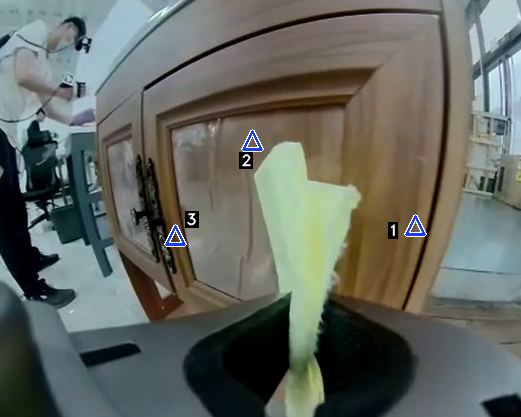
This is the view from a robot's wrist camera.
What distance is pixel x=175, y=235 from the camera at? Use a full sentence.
The photo places pixel x=175, y=235 at a depth of 0.212 m.
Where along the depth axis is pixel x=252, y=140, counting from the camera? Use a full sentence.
Measured from the camera, pixel x=252, y=140 is 0.124 m away.
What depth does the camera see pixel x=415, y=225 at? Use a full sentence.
Along the camera's viewing axis, pixel x=415, y=225 is 0.073 m out.
